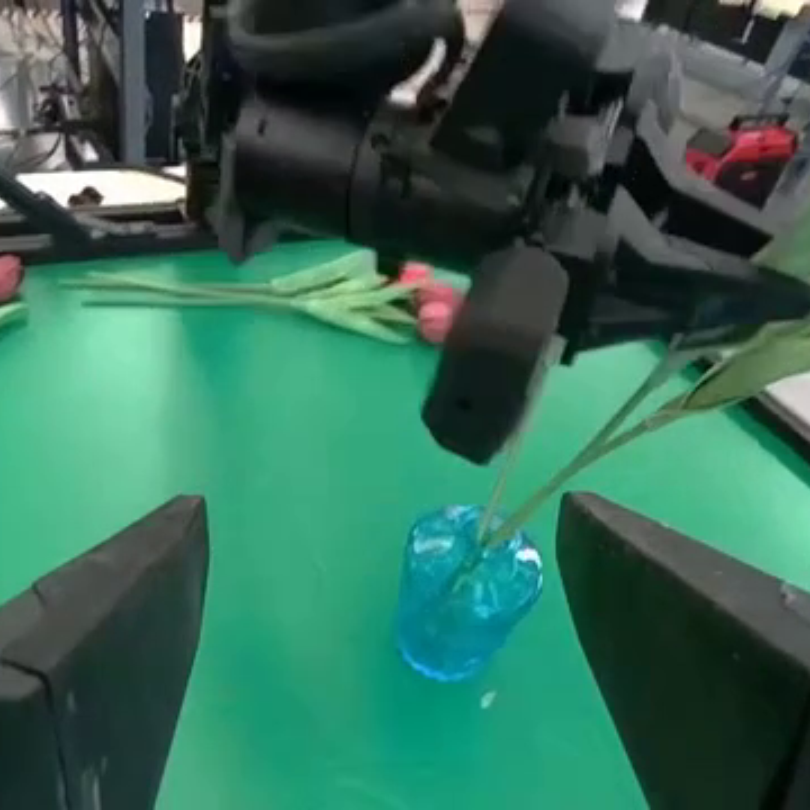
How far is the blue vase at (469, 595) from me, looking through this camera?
13.6 inches.

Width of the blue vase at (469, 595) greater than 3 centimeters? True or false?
True.

